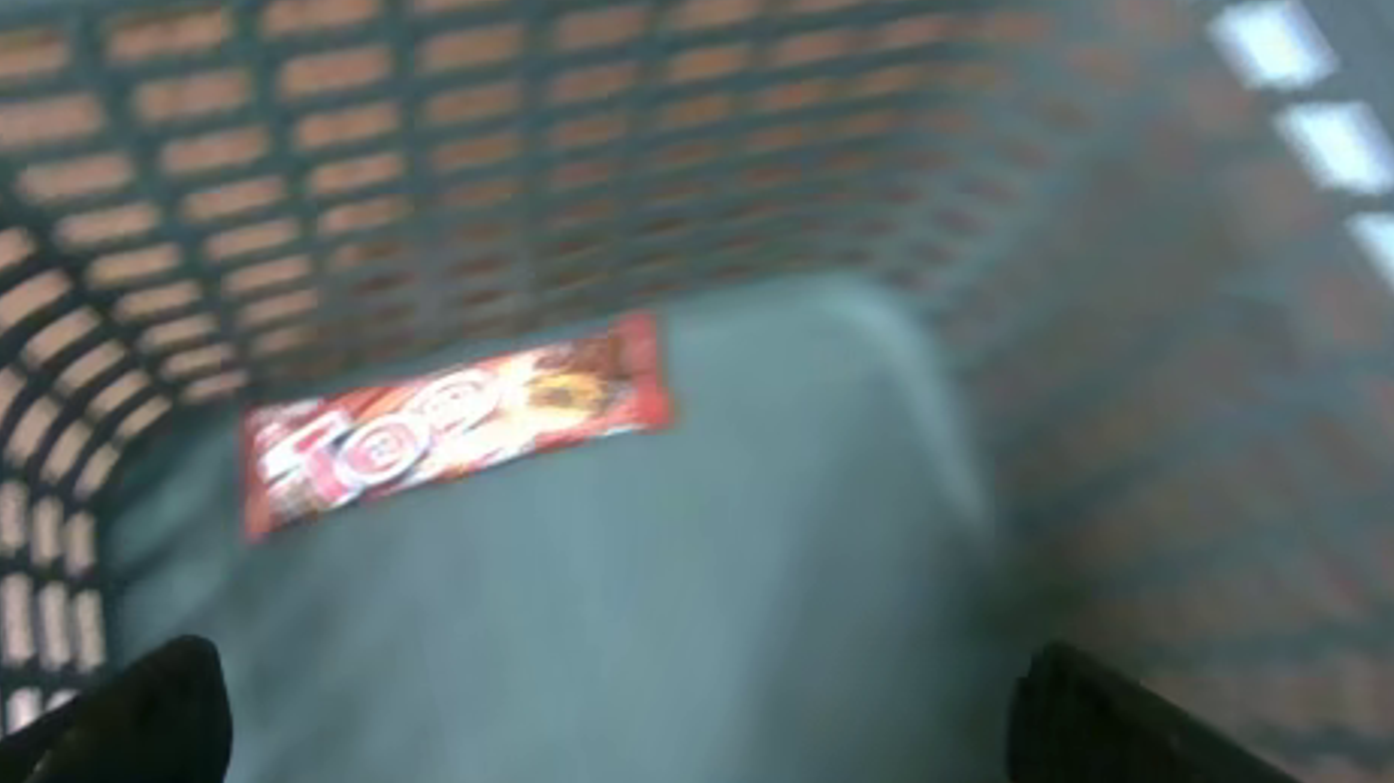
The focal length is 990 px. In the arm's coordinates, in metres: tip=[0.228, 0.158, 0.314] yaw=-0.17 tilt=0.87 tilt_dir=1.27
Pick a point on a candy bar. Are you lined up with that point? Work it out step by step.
Candy bar: pixel (452, 421)
Where the gripper would land if lowered vertically: (489, 751)
Error right in the image ≈ -0.022 m
Error up in the image ≈ 0.123 m
Image right, in the arm's axes = (cos(yaw), sin(yaw)) = (cos(-0.17), sin(-0.17)) = (0.986, -0.169)
Image up, in the arm's axes = (-sin(yaw), cos(yaw)) = (0.169, 0.986)
Move = error right × image right + error up × image up = -0.022 × (0.986, -0.169) + 0.123 × (0.169, 0.986) = (-0.001, 0.125) m
Goal = tip + move = (0.228, 0.158) + (-0.001, 0.125) = (0.227, 0.283) m
Distance to move = √((-0.001)² + 0.125²) = 0.125 m
Lined up (within 0.02 m)? 0.125 ≥ 0.02, so no
